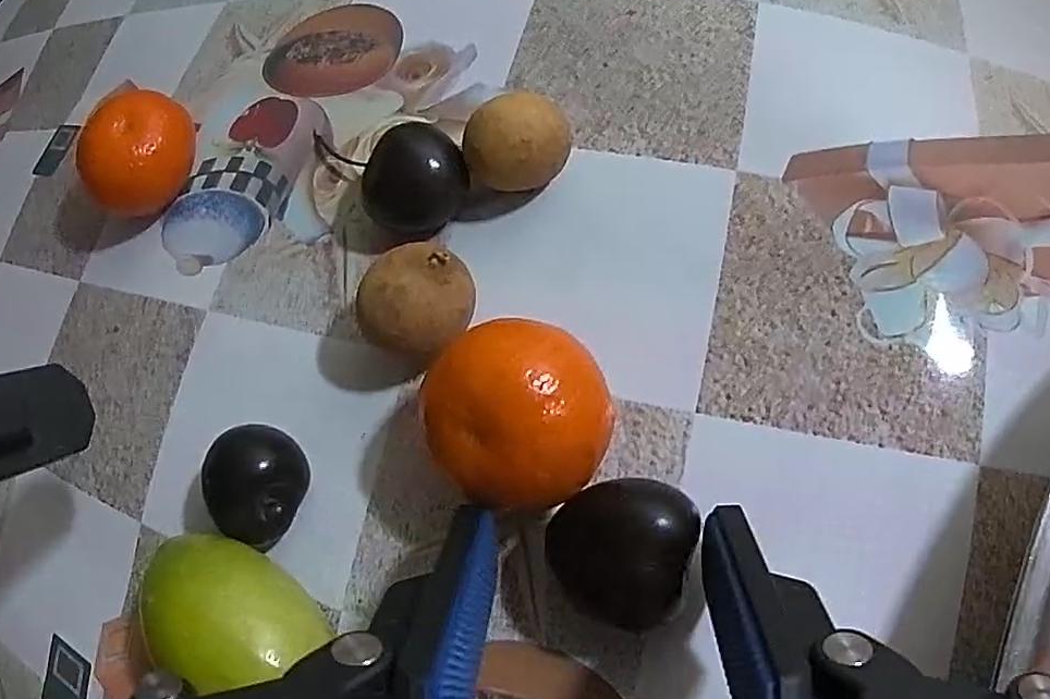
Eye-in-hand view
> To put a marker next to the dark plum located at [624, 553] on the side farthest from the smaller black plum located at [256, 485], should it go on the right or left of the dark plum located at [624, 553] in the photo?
right
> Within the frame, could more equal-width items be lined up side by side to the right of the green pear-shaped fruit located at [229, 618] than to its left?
yes
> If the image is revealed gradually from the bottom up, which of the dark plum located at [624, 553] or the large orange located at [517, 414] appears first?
the dark plum
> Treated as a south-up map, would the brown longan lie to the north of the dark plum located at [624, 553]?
no
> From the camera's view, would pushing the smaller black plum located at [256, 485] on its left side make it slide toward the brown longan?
yes
